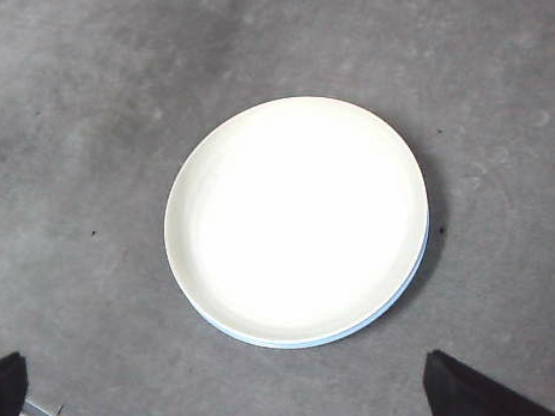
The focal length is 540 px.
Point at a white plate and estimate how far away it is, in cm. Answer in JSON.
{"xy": [296, 221], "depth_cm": 43.7}
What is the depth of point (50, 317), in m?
0.48
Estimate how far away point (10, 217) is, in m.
0.54
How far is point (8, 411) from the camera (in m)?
0.12
